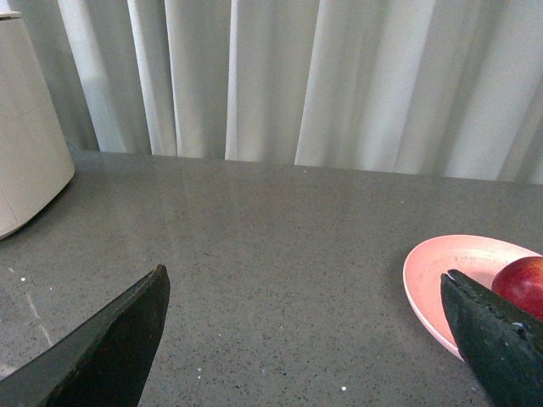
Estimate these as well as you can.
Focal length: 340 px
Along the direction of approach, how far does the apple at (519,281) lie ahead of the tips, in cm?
18.8 centimeters ahead.
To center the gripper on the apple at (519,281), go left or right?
Right.
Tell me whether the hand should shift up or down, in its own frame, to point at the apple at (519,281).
Go down.
